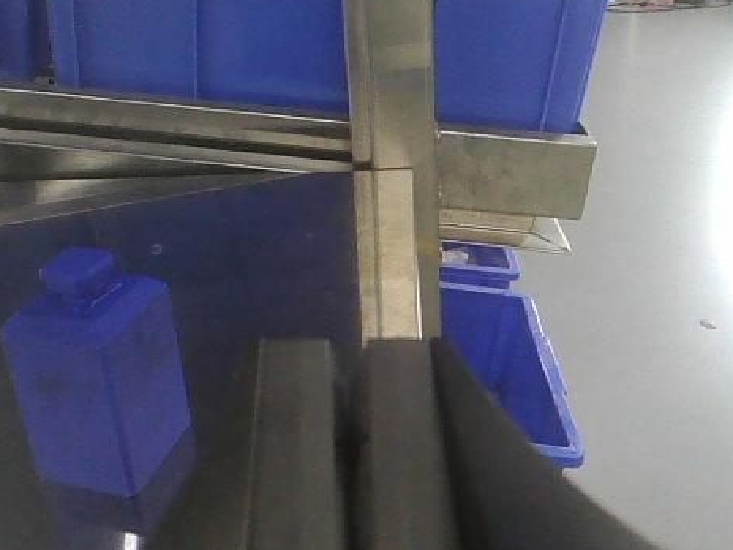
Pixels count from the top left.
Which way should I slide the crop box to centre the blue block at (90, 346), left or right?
Left.
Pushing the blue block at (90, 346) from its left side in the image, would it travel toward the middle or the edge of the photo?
The middle.
